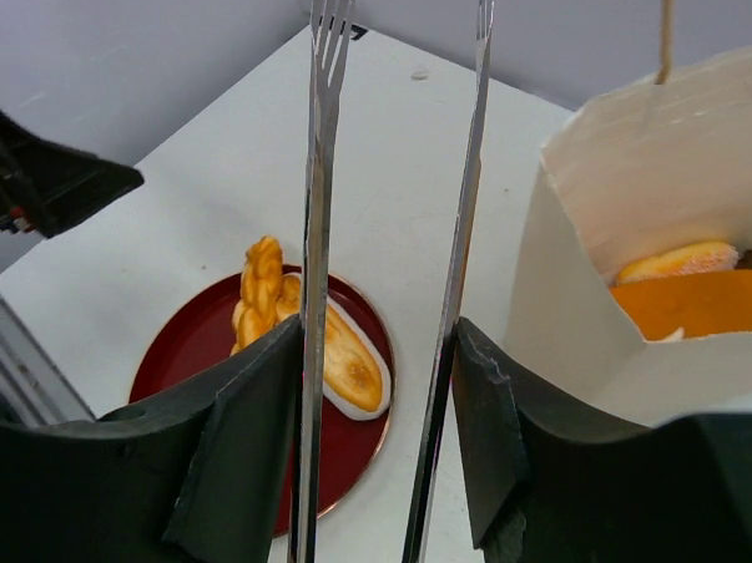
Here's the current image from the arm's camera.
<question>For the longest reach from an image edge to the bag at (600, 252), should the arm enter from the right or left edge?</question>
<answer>Left</answer>
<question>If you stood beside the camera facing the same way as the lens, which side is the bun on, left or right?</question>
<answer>Right</answer>
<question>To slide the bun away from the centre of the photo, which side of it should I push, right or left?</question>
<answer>Left</answer>
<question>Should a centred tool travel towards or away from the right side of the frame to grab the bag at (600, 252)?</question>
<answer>Towards</answer>
